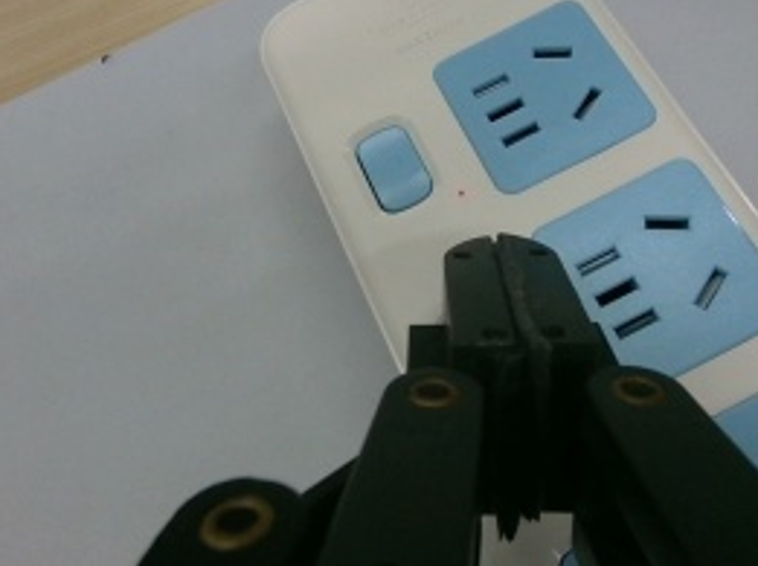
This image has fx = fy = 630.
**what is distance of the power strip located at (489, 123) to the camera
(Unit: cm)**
12.5

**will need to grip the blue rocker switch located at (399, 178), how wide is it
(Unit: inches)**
0.4

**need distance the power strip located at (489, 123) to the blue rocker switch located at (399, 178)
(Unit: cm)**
2.1

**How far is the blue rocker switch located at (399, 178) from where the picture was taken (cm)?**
12.5

